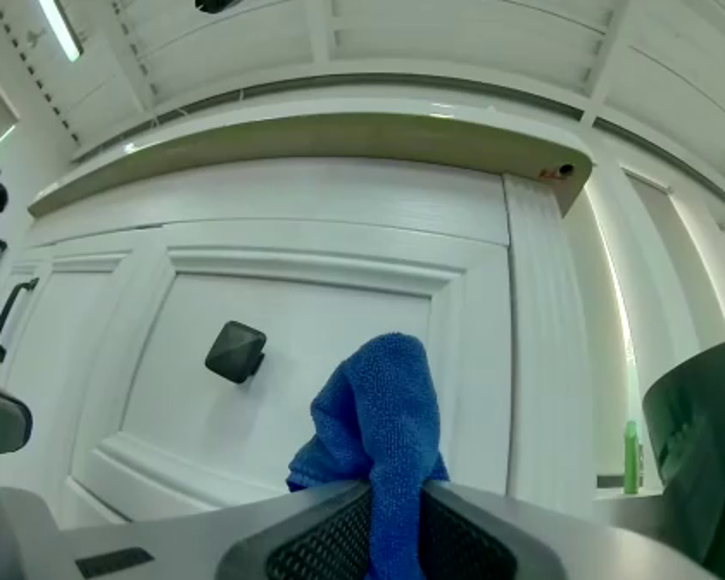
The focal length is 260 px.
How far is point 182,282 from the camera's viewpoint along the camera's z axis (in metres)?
0.187

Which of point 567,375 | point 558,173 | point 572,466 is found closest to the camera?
point 572,466

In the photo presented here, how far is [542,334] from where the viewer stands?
0.132m

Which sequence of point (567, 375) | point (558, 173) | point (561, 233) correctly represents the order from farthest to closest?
point (558, 173) → point (561, 233) → point (567, 375)

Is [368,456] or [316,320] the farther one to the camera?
[316,320]

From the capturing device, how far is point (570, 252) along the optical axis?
16.6 centimetres

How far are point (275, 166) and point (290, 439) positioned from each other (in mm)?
243

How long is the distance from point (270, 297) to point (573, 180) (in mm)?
279

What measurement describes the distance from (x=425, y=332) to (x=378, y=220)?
0.092m

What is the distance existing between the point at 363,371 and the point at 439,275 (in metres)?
0.085

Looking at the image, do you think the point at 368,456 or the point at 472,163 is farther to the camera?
the point at 472,163

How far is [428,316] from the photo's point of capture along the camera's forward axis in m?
0.150

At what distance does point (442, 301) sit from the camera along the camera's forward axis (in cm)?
15.2

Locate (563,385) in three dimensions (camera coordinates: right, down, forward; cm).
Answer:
(11.3, 4.9, 11.3)

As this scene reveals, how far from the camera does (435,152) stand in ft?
0.740

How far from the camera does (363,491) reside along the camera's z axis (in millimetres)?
79

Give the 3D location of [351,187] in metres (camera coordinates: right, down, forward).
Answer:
(-0.010, -0.085, 0.219)

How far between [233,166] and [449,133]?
0.214 metres

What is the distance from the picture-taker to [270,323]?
160mm

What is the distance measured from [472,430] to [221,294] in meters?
0.180

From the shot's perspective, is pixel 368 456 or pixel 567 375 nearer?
pixel 368 456

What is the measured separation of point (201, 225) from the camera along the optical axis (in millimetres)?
212

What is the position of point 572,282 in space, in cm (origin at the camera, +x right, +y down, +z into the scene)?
(14.4, -1.2, 15.1)
